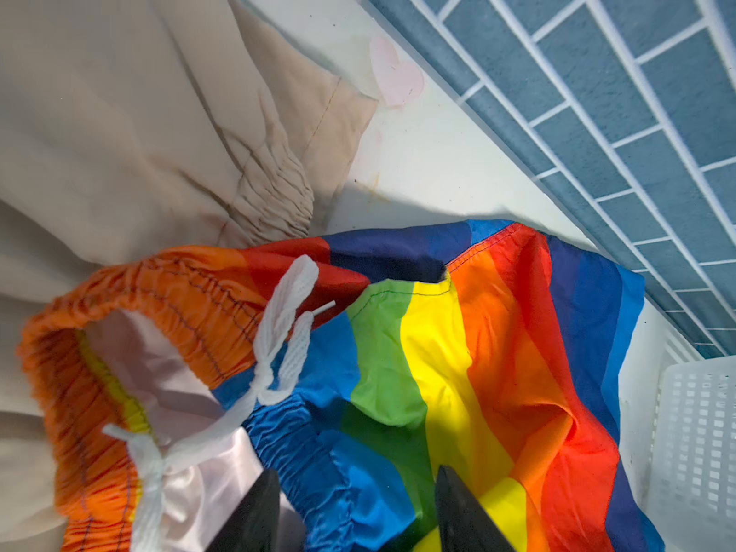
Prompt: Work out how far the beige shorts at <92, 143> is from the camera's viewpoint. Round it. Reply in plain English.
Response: The z-distance from the camera to the beige shorts at <92, 143> is 12 cm.

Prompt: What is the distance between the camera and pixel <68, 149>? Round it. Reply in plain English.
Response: Relative to the camera, pixel <68, 149> sits at a depth of 11 cm.

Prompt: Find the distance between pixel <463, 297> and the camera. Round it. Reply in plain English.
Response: Relative to the camera, pixel <463, 297> sits at a depth of 24 cm.

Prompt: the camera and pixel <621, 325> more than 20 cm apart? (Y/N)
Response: Y

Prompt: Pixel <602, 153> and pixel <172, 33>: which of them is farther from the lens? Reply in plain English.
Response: Comparing how far pixel <602, 153> and pixel <172, 33> are from the camera, the farther is pixel <602, 153>.

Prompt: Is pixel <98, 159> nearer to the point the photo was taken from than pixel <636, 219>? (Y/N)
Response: Y

